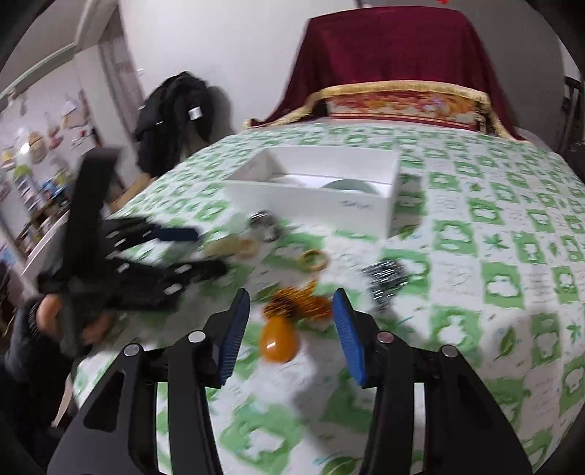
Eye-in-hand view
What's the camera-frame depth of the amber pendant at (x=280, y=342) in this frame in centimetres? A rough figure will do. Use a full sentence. The range from the camera to the amber pendant at (x=280, y=342) is 13 cm.
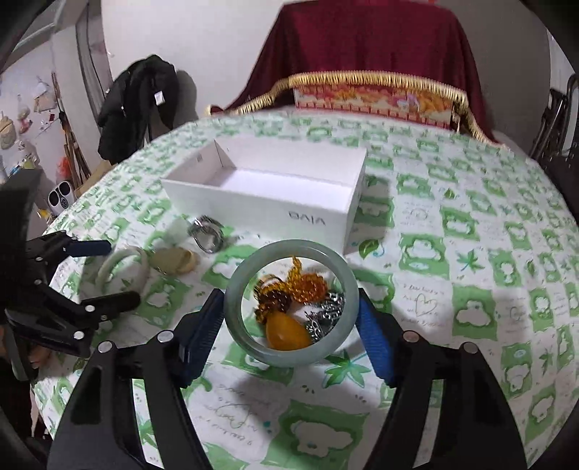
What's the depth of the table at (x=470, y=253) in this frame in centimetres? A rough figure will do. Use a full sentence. The range from the camera to the table at (x=470, y=253) is 14 cm.
